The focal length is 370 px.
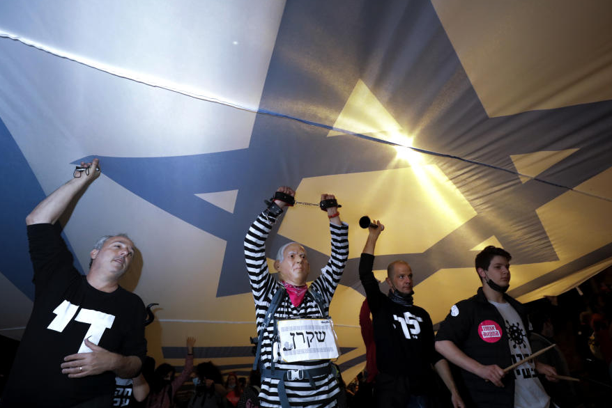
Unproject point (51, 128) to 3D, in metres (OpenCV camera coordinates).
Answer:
(-1.59, -0.47, 2.38)

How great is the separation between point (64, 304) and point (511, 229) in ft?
12.3

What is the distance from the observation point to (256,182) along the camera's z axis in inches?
114

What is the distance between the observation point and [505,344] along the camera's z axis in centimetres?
247

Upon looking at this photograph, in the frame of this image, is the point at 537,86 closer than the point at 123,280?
Yes

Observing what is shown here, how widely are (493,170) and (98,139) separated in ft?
9.36

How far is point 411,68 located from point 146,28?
1392 millimetres

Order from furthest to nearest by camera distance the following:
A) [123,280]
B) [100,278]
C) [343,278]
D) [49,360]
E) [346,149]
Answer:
[343,278], [123,280], [346,149], [100,278], [49,360]

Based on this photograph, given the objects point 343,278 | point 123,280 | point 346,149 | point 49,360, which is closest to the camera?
point 49,360

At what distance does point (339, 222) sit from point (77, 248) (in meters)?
2.33

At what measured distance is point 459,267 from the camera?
4.35m

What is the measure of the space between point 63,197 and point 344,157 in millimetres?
1838

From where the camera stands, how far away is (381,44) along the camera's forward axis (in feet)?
6.42

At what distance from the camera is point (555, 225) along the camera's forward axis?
364 cm

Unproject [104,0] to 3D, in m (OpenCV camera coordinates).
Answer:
(-0.92, -0.93, 1.74)

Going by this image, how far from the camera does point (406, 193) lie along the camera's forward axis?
125 inches

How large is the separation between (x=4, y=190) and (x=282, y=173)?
201 cm

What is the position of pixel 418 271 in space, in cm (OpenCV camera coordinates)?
(134, 81, 439)

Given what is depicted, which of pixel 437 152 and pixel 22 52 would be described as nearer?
pixel 22 52

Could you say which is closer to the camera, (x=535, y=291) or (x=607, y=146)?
(x=607, y=146)

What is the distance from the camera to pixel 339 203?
3197mm

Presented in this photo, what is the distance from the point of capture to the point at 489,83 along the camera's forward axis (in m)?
2.15

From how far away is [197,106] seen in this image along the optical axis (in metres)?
2.27
